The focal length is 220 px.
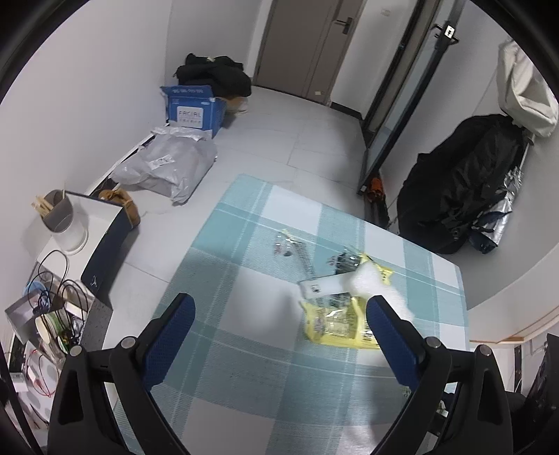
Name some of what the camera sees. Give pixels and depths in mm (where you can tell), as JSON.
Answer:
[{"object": "yellow wrapper", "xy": [335, 322], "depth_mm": 190}, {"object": "blue cardboard box", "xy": [196, 109], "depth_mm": 881}, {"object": "grey mailer bag", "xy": [168, 165], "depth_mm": 680}, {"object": "black bag", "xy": [461, 182]}]

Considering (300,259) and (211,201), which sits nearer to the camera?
(300,259)

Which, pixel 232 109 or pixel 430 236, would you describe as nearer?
pixel 430 236

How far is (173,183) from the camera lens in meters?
0.665

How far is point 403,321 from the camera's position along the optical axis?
79 mm

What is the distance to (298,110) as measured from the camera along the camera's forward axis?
1.606 m

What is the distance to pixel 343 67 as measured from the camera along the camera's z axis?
1532 mm

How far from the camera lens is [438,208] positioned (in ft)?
1.285

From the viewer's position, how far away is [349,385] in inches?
6.66

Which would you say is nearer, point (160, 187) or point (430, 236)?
point (430, 236)

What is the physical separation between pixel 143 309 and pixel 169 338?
1.889ft

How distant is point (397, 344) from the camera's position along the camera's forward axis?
7.0cm

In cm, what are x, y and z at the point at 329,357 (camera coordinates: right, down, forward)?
(4.9, 11.5, 18.3)

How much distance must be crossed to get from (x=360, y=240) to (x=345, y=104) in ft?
7.180

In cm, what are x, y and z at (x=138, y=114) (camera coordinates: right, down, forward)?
(-62.2, -55.0, 68.6)

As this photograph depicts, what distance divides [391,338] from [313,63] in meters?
2.330

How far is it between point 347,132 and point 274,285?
5.682 ft

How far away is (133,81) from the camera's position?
0.546 m
